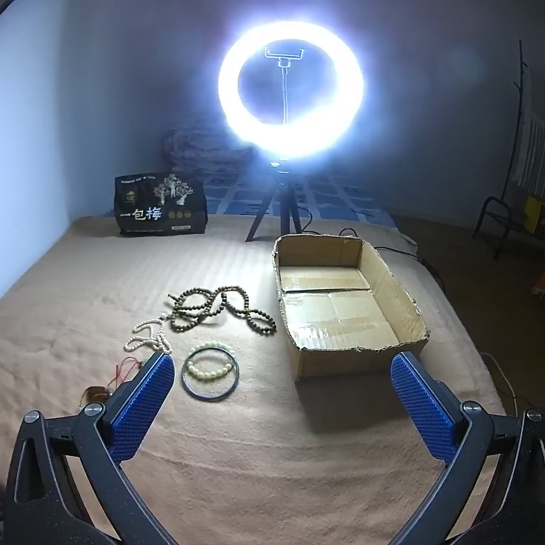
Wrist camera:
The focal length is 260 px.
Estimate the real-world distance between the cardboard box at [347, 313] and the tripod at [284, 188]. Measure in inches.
10.5in.
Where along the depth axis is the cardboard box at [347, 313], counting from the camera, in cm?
38.3cm.
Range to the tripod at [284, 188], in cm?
48.3cm.
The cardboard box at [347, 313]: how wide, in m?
0.186m.
